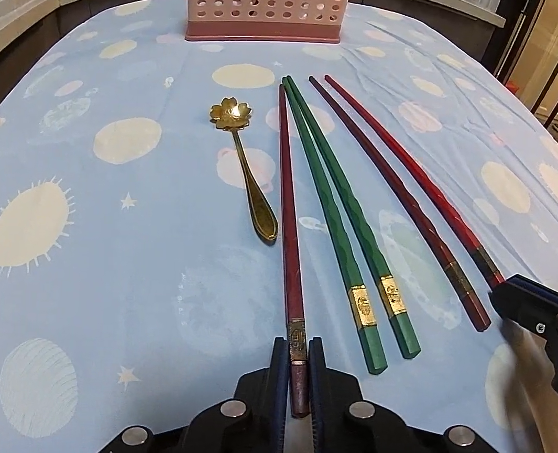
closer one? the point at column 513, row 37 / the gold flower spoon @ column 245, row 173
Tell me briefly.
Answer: I'd say the gold flower spoon @ column 245, row 173.
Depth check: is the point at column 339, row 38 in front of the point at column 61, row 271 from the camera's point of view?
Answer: Nope
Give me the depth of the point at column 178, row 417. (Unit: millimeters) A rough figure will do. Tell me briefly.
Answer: It's about 103 mm away.
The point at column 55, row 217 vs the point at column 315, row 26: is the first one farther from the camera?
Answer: Nope
